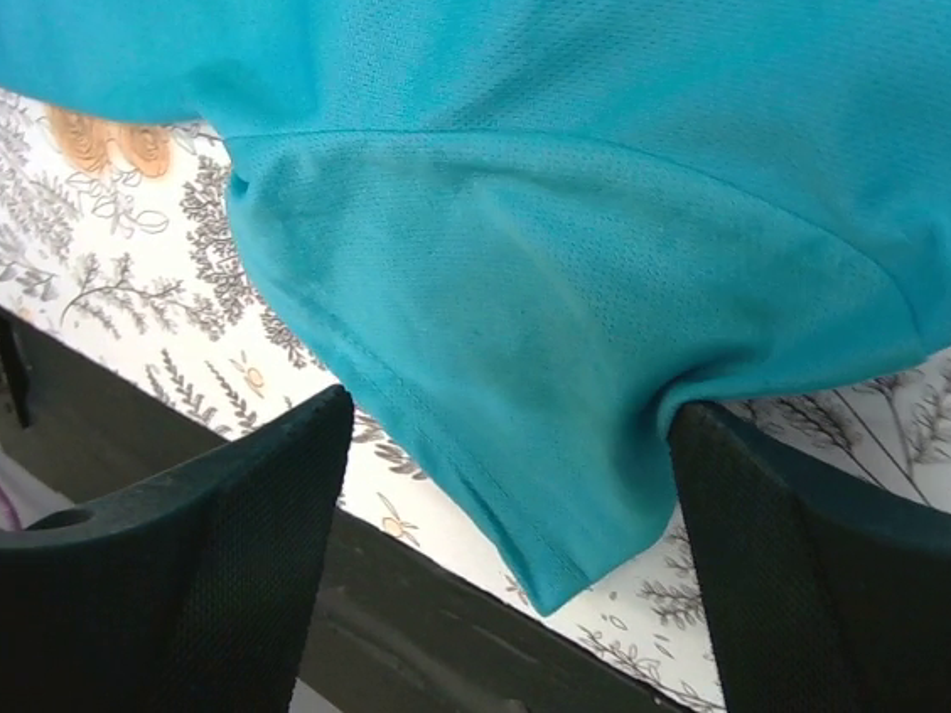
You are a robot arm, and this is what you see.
Question: Which side would I find the teal cloth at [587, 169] on relative to my fingers, left or right?
Answer: Going by the photo, right.

Question: Estimate how much forward motion is left before the fingertips draw level with the teal cloth. Roughly is fine.
Answer: It's 3 cm.

